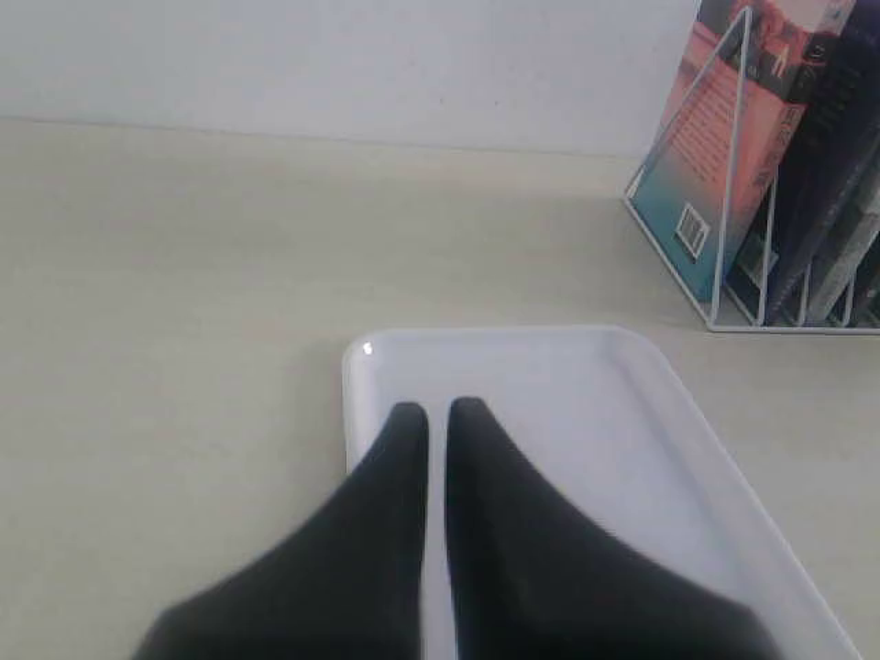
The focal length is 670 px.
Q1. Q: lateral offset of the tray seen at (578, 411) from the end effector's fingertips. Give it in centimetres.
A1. About 7.7cm to the right.

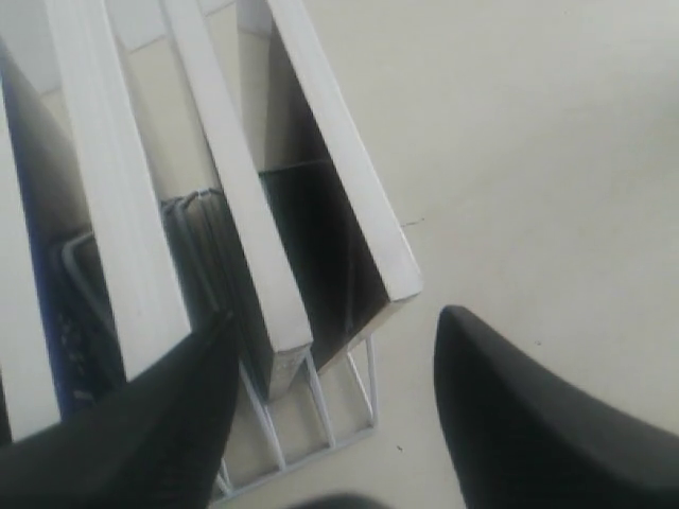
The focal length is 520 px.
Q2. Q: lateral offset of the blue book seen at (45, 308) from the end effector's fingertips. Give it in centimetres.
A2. About 7.7cm to the left.

